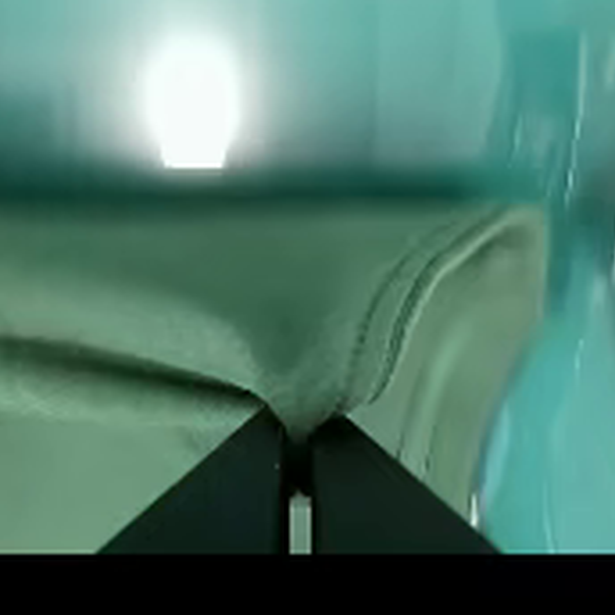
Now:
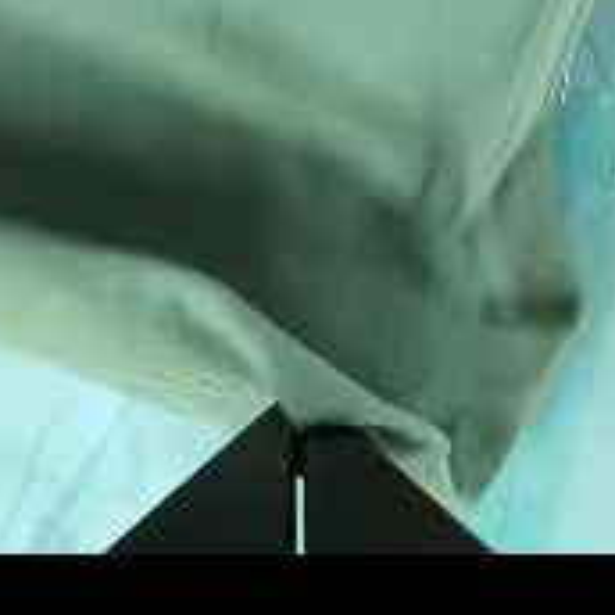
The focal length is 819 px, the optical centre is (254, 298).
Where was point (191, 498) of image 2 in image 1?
on the gripper
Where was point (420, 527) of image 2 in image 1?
on the gripper
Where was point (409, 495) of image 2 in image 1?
on the gripper
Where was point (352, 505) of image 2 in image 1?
on the gripper
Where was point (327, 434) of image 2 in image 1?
on the gripper
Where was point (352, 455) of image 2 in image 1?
on the gripper
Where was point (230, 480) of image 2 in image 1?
on the gripper
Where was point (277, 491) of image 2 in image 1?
on the gripper
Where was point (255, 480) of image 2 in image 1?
on the gripper
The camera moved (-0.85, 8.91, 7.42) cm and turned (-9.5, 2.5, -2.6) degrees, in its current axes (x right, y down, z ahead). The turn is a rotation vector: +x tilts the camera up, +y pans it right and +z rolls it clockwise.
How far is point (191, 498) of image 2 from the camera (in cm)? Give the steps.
Match in image 1: it moves with the camera, so can't triangulate
Depth by eye ≈ 11.7 cm
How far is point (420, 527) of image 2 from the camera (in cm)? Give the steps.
Match in image 1: it moves with the camera, so can't triangulate
Depth by eye ≈ 11.0 cm
